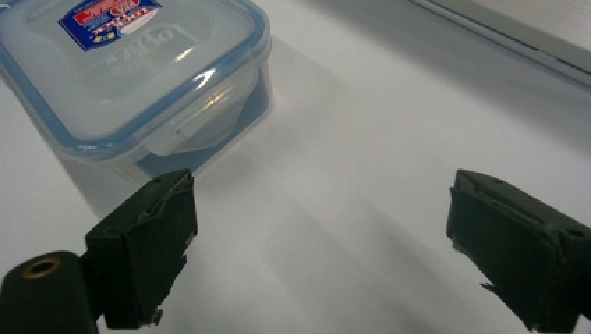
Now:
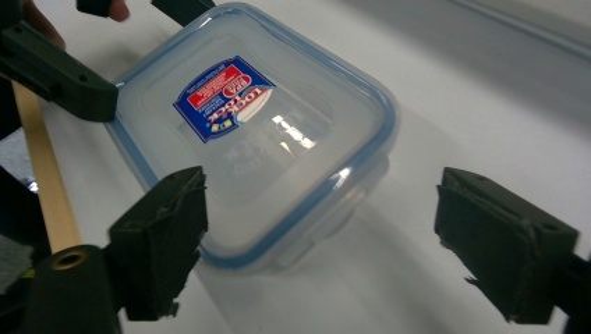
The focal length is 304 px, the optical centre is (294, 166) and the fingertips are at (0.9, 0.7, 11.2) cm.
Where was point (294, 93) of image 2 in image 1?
[178, 12]
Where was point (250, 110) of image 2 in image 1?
[134, 25]
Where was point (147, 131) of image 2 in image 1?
[26, 45]
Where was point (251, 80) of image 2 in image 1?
[139, 1]
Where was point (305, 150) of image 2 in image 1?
[181, 55]
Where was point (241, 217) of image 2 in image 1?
[116, 109]
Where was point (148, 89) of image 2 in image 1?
[34, 10]
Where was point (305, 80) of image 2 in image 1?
[192, 1]
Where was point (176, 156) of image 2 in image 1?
[54, 64]
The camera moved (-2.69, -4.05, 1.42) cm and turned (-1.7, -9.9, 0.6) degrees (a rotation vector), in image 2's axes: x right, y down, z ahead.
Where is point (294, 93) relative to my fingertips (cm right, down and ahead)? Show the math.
Match in image 1: (178, 12)
Lens distortion: small
Without the rotation = (178, 12) rotated by (1.7, 9.9, -0.6) degrees = (232, 9)
Shift in y = 9 - 93 = -84 px
Pixels from centre = 9 - 166 = -157 px
Depth = (focal length * move down - pixels from centre * move ahead) / shift = (304 * (-4.05) - (-157) * 1.42) / (-84) = (-1231.2 - (-222.94)) / (-84) = -1008.26 / (-84) = 12.0 cm
Right of the camera = (x - centre x) * depth / focal length = (294 - 294) * 12.0 / 304 = 0.0 cm
Down from the camera = (y - centre y) * depth / focal length = (93 - 166) * 12.0 / 304 = -2.9 cm
Offset = (right, down, depth) - fingertips = (0.0, -2.9, 12.0) - (0.9, 0.7, 11.2) = (-0.9, -3.6, 0.8) cm
Between the fingers? no
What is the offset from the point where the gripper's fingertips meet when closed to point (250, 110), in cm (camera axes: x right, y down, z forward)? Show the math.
Match in image 1: (134, 25)
Lens distortion: small
Without the rotation = (134, 25) rotated by (1.7, 9.9, -0.6) degrees = (193, 26)
Shift in y = 26 - 110 = -84 px
Pixels from centre = 26 - 166 = -140 px
Depth = (focal length * move down - pixels from centre * move ahead) / shift = (304 * (-4.05) - (-140) * 1.42) / (-84) = (-1231.2 - (-198.8)) / (-84) = -1032.4 / (-84) = 12.3 cm
Right of the camera = (x - centre x) * depth / focal length = (250 - 294) * 12.3 / 304 = -1.8 cm
Down from the camera = (y - centre y) * depth / focal length = (110 - 166) * 12.3 / 304 = -2.3 cm
Offset = (right, down, depth) - fingertips = (-1.8, -2.3, 12.3) - (0.9, 0.7, 11.2) = (-2.7, -3.0, 1.1) cm
Between the fingers? no
